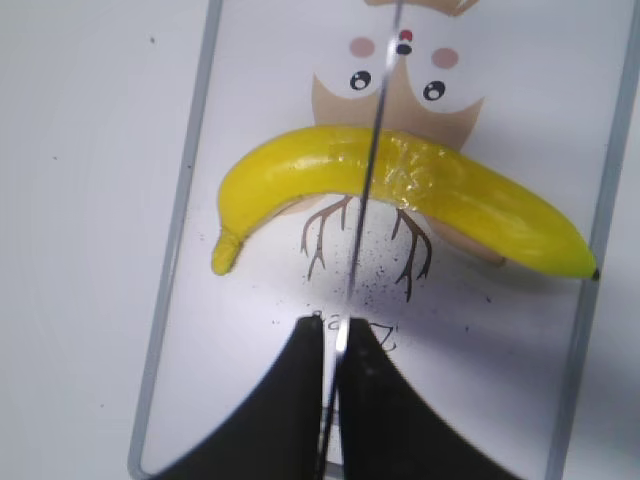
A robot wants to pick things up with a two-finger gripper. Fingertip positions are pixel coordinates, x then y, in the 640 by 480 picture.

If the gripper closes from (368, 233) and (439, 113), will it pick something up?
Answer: Yes

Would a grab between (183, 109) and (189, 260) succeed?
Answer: No

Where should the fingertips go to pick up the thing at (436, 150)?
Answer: [[382, 113], [384, 231]]

